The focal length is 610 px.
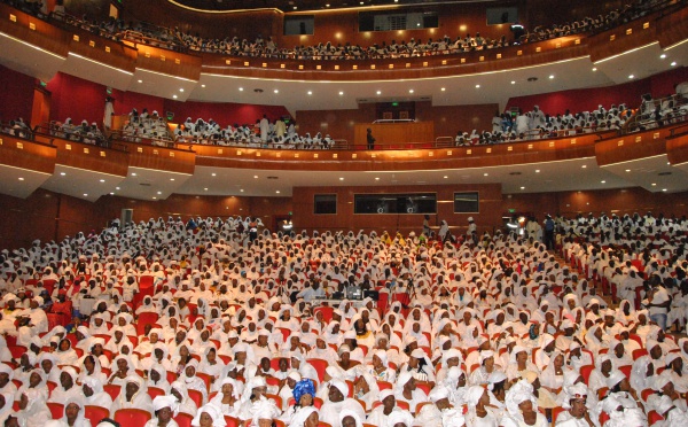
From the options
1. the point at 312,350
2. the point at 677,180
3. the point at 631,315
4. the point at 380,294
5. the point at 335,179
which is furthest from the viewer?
the point at 335,179

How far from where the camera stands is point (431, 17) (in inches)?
978

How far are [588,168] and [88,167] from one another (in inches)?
581

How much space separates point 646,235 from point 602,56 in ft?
19.0

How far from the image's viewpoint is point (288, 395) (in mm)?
6262

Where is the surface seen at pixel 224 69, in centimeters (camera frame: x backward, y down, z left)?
(-2072, -490, 408)

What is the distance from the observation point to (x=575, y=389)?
5879mm

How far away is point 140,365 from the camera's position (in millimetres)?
7715

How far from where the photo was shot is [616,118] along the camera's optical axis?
17984 mm

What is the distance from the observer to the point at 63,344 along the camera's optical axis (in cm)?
771

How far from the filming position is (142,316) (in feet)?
32.8

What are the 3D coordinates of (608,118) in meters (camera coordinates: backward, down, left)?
(-18.30, -2.84, -7.94)

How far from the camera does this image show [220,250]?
16.6 m

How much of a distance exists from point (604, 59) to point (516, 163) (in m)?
4.00

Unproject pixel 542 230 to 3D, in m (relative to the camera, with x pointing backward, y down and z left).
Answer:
(-19.66, 0.54, -6.42)

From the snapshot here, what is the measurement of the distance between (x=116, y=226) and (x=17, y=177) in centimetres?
600

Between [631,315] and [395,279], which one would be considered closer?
[631,315]

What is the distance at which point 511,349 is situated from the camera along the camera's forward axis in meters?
7.48

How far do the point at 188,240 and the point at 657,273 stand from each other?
41.2 feet

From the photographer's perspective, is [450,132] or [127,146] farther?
[450,132]

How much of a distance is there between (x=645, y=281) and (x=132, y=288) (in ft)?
31.5

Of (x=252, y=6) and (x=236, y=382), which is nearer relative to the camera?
(x=236, y=382)

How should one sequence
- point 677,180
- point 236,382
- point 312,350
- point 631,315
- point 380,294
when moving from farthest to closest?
point 677,180 → point 380,294 → point 631,315 → point 312,350 → point 236,382
